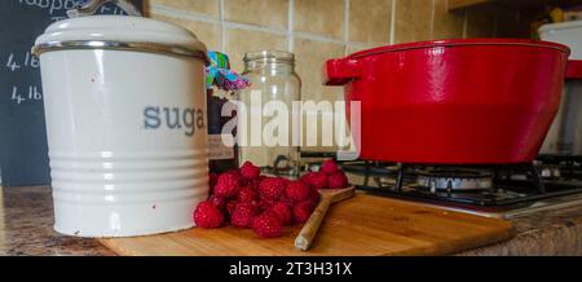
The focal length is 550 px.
**Question:** Is the white ceramic sugar canister more than 90 mm wide, edge to edge?
**Answer:** yes

**Question:** Let me know the depth of the canister lid at (120, 36).
**Answer:** 404 mm

**Question:** Is the white ceramic sugar canister farther from the camera than the pile of raspberries, or is it the other way around?
**Answer:** the pile of raspberries

**Question:** Length of the canister lid at (120, 36) (longest side)?
**Answer:** 121 mm

